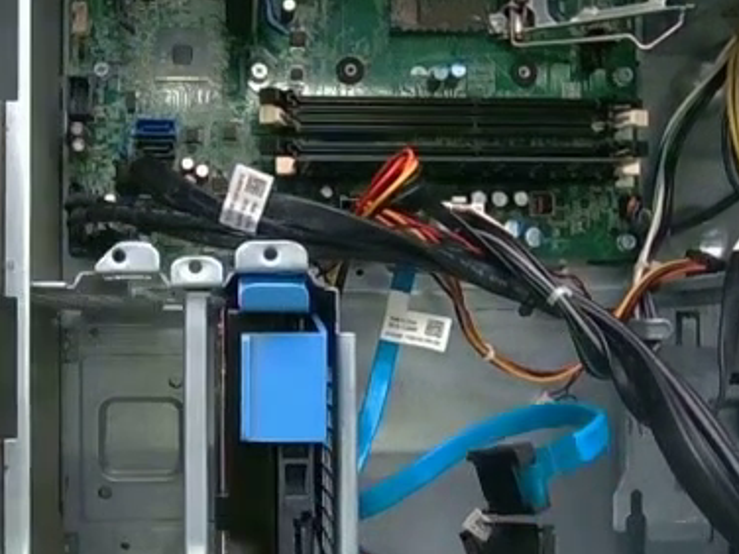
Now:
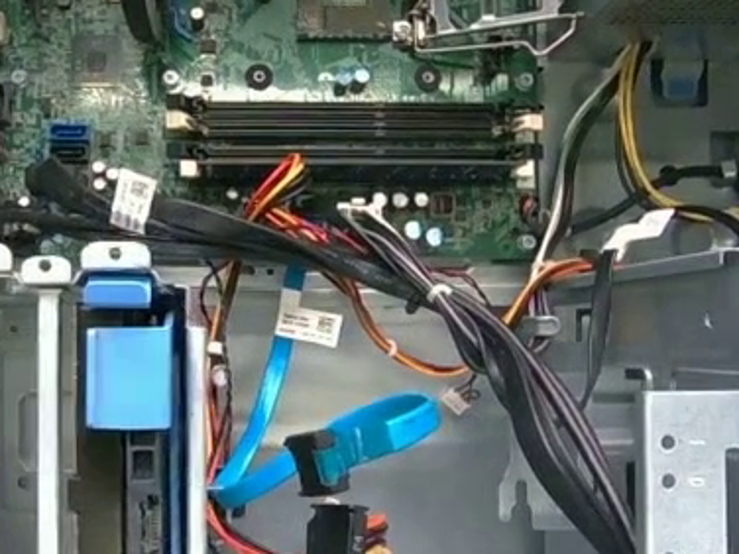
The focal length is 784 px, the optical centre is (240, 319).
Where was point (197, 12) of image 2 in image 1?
[289, 3]
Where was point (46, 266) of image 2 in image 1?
[196, 267]
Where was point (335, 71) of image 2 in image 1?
[428, 65]
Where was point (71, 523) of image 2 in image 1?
[219, 541]
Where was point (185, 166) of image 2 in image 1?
[281, 162]
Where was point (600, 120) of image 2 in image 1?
[703, 116]
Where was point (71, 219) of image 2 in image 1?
[174, 216]
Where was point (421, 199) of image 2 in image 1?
[521, 198]
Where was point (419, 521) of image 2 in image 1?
hidden
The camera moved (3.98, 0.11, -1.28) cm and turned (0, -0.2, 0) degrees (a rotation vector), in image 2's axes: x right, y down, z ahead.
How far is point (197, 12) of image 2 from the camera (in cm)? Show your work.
Match in image 1: (289, 3)
Lens distortion: small
With the camera's turn undone = (289, 3) rotated by (0, 0.2, 0) degrees = (292, 3)
Disparity in x = 292 − 197 = 95 px
Pixels from centre = 292 − 240 = 52 px
Depth = (focal length × move right − pixels from centre × move ahead) / disparity = (784 × 3.98 − 52 × (-1.28)) / 95 = (3120.32 − (-66.56)) / 95 = 3186.88 / 95 = 33.5 cm
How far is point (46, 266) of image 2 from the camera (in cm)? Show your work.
Match in image 1: (196, 267)
Lens distortion: small
With the camera's turn undone = (196, 267) rotated by (0, 0.2, 0) degrees = (199, 267)
Disparity in x = 199 − 46 = 153 px
Pixels from centre = 199 − 240 = -41 px
Depth = (focal length × move right − pixels from centre × move ahead) / disparity = (784 × 3.98 − (-41) × (-1.28)) / 153 = (3120.32 − 52.48) / 153 = 3067.84 / 153 = 20.1 cm
